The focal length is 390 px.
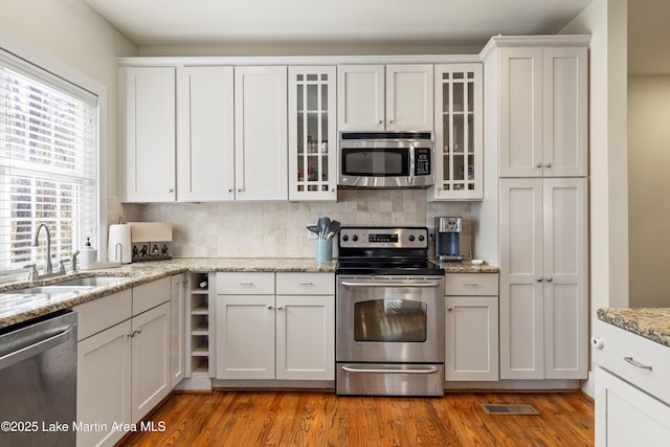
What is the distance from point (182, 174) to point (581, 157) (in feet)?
9.39

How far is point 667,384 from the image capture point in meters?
1.00

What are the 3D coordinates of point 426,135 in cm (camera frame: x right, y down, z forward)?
(68, -66, 295)

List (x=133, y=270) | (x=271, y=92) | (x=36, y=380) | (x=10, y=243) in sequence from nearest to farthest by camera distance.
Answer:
(x=36, y=380)
(x=10, y=243)
(x=133, y=270)
(x=271, y=92)

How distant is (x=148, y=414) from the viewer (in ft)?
7.71

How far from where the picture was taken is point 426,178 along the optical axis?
2943 mm

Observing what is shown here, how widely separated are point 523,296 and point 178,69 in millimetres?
3017

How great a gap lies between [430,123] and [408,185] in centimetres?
50

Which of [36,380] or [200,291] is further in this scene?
[200,291]

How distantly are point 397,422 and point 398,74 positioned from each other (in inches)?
94.0

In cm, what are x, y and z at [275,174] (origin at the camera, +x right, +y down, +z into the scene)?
(-45, -38, 301)

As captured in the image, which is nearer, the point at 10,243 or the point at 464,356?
the point at 10,243

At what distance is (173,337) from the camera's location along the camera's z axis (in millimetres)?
2609

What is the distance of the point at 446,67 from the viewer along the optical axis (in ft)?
9.71

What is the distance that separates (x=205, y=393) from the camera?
9.05 feet

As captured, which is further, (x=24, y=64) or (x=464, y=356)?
(x=464, y=356)

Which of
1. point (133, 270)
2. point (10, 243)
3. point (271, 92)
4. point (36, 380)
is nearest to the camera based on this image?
point (36, 380)

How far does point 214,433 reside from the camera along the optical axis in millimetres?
2221

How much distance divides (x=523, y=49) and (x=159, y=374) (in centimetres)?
320

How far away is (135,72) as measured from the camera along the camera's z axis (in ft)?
9.89

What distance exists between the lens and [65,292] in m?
1.87

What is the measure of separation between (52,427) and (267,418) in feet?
4.04

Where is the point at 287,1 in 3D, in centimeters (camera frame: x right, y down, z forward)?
(-32, -147, 261)
